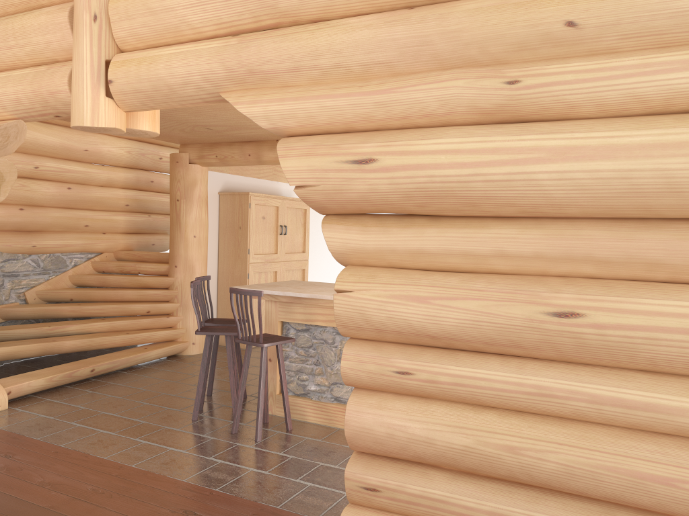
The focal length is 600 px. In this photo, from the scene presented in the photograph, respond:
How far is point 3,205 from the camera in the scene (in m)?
7.56

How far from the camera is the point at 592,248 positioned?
307 centimetres

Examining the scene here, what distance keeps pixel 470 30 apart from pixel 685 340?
1917 millimetres

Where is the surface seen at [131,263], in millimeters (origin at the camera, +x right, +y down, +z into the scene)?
(-3122, 74, 8748)

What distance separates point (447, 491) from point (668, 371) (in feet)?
4.39

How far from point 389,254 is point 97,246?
650 centimetres

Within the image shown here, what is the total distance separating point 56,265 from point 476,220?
6851 millimetres

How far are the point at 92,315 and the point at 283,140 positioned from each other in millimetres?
5373

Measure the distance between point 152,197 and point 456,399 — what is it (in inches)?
297

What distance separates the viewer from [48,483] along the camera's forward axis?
166 inches

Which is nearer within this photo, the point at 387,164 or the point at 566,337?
the point at 566,337

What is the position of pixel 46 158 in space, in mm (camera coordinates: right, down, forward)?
(-4016, -1336, 8031)

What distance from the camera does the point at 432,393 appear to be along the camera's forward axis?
11.2 ft

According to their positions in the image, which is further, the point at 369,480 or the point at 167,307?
the point at 167,307

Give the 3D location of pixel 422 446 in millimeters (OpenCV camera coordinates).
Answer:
(447, 1077, 3406)

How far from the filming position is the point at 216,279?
9.38m

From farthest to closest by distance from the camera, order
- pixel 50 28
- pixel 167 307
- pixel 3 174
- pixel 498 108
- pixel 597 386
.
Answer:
pixel 167 307
pixel 3 174
pixel 50 28
pixel 498 108
pixel 597 386

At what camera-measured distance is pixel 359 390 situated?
146 inches

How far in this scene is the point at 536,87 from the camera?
123 inches

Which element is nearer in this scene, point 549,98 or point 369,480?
point 549,98

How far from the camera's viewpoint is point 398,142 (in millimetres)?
3443

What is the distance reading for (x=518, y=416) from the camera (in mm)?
3240

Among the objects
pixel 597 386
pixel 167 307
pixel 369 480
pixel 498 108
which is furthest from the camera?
pixel 167 307
